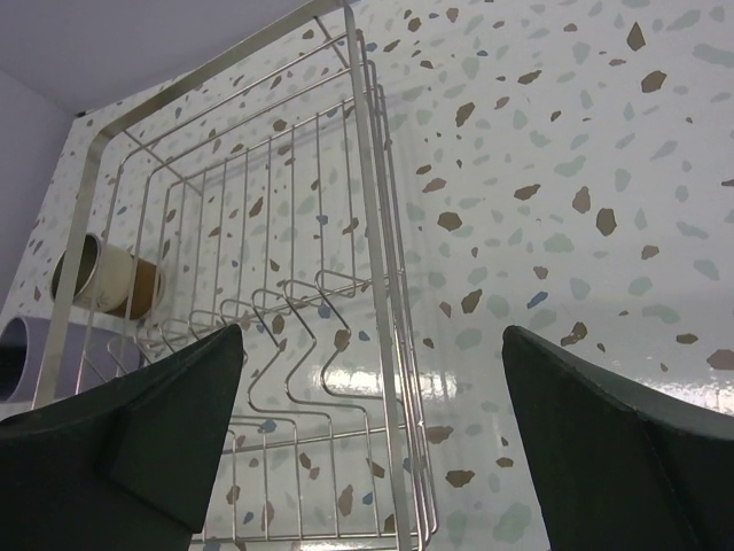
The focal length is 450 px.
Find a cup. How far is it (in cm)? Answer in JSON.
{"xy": [112, 272], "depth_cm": 44.6}
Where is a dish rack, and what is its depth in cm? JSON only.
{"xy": [264, 215], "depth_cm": 46.5}
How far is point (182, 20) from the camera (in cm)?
57.7
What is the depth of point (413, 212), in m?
0.379
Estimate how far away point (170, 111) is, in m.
0.628
